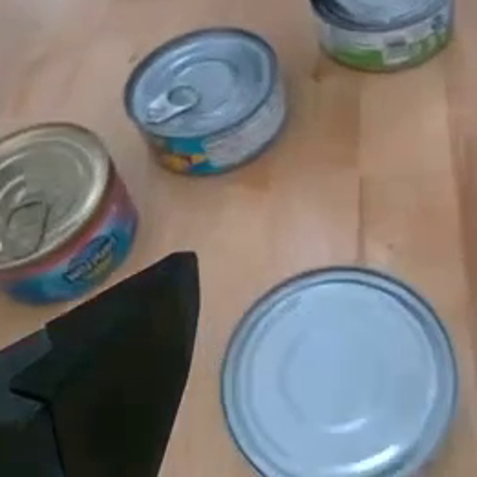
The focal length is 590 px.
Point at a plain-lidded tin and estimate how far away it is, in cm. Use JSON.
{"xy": [339, 379], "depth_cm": 21.1}
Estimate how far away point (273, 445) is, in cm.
20.0
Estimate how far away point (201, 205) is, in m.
0.310
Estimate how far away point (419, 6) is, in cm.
33.7
